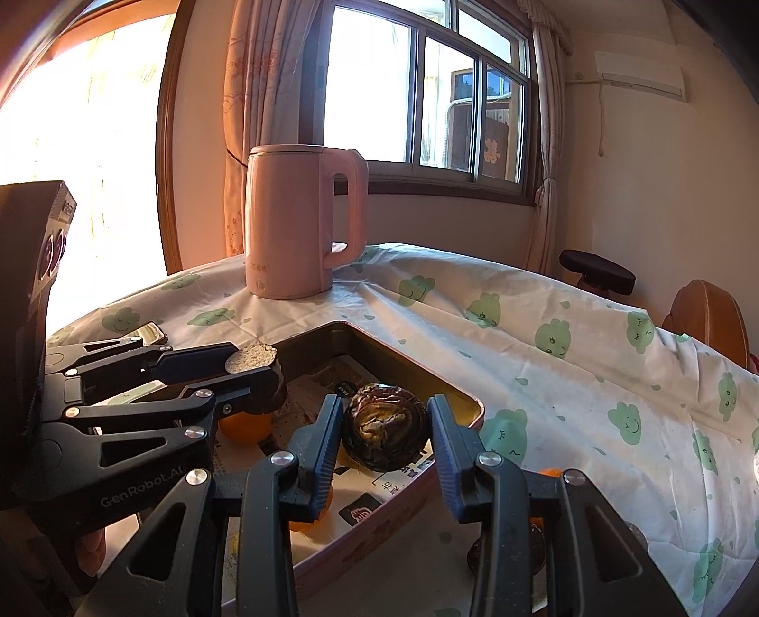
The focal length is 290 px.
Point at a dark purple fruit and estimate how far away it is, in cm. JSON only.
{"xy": [385, 423], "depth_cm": 10.4}
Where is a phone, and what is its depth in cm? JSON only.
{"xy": [151, 335], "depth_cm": 27.7}
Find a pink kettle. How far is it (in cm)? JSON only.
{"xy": [291, 257], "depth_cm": 37.6}
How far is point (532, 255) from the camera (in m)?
2.039
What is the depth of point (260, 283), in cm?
38.8
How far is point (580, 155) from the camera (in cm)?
166.4
